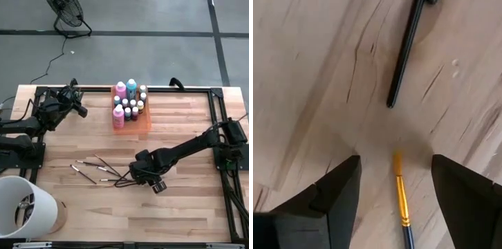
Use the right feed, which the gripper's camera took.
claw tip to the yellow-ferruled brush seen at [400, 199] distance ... 1.9 cm.
